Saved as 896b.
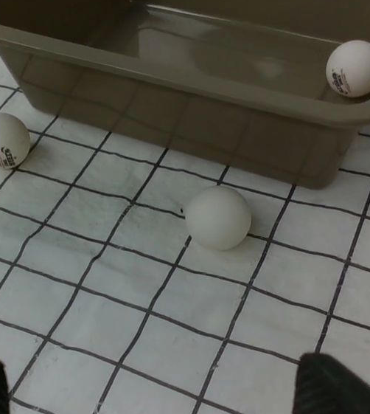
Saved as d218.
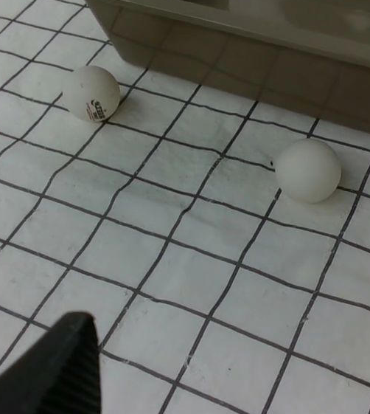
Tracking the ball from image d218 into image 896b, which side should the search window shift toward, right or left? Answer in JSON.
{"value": "left"}
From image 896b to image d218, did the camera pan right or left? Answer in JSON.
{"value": "left"}
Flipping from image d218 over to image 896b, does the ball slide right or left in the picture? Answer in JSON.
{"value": "left"}
